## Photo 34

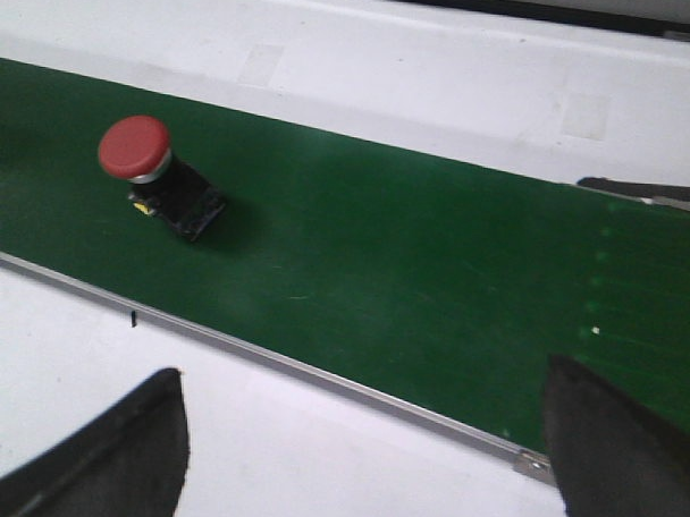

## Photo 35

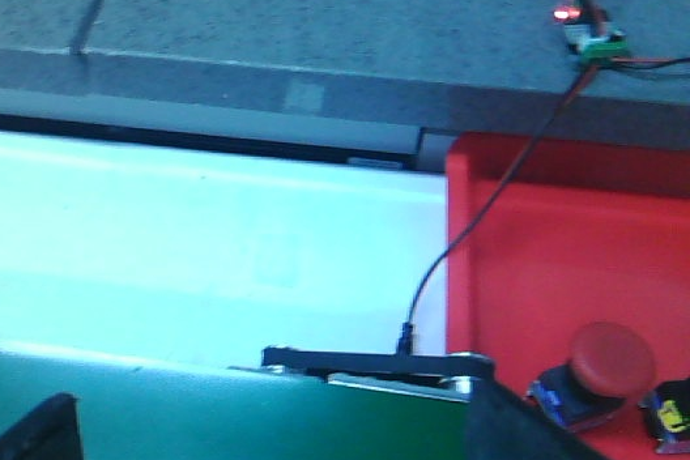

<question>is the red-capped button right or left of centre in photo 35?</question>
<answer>right</answer>
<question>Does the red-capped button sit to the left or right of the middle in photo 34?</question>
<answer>left</answer>
